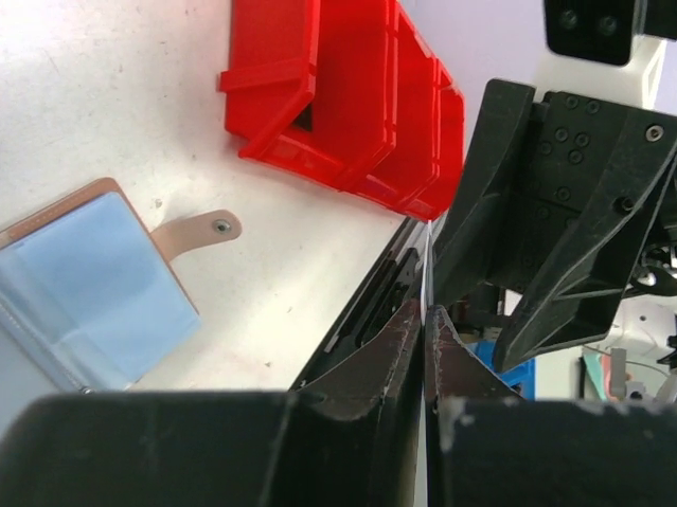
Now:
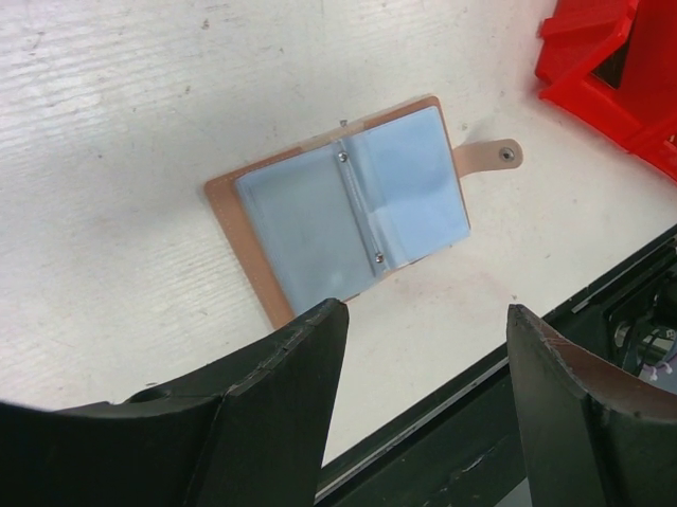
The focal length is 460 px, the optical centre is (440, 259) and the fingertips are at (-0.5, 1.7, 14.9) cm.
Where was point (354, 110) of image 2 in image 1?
out of view
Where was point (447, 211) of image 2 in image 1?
[166, 305]
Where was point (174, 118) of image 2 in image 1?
out of view
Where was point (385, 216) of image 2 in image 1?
[79, 341]
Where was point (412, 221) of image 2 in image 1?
[123, 334]
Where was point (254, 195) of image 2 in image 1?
out of view
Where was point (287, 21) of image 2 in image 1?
out of view
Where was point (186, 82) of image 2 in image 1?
out of view
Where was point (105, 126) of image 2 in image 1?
out of view
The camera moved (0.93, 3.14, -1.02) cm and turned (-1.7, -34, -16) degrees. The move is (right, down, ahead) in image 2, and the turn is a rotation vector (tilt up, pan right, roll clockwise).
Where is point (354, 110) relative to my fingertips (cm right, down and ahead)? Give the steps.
Match in image 1: out of view, so can't triangulate
Depth by eye: about 28.6 cm
Right of the camera = (x - centre x) * depth / focal length = (354 - 440) * 28.6 / 460 = -5.3 cm
Down from the camera = (y - centre y) * depth / focal length = (110 - 259) * 28.6 / 460 = -9.3 cm
Offset = (right, down, depth) - fingertips = (-5.3, -9.3, 28.6) - (-0.5, 1.7, 14.9) = (-4.8, -11.0, 13.7) cm
Between the fingers? no
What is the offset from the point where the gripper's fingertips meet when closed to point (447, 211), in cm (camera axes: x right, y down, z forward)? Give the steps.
Match in image 1: (166, 305)
Lens distortion: small
Without the rotation = (166, 305) rotated by (1.7, 34, 16) degrees = (463, 255)
Shift in y = 255 - 211 = 44 px
Pixels from centre = 255 - 259 = -4 px
Depth = (focal length * move down - pixels from centre * move ahead) / shift = (460 * 3.14 - (-4) * (-1.02)) / 44 = (1444.4 - 4.08) / 44 = 1440.32 / 44 = 32.7 cm
Right of the camera = (x - centre x) * depth / focal length = (447 - 440) * 32.7 / 460 = 0.5 cm
Down from the camera = (y - centre y) * depth / focal length = (211 - 259) * 32.7 / 460 = -3.4 cm
Offset = (right, down, depth) - fingertips = (0.5, -3.4, 32.7) - (-0.5, 1.7, 14.9) = (1.0, -5.1, 17.8) cm
Between the fingers? no
